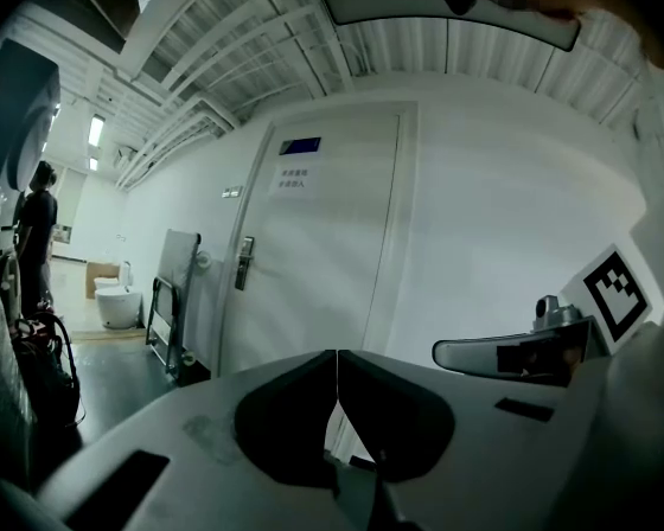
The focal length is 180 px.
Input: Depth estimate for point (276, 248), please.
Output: 964 millimetres.
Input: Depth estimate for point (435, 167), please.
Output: 727 millimetres.
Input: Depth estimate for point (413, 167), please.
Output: 769 millimetres.
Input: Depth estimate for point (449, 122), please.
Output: 712 millimetres.
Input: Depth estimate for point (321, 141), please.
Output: 959 millimetres.
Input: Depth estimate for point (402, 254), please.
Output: 748 millimetres.
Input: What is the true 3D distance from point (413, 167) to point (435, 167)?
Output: 110 millimetres.
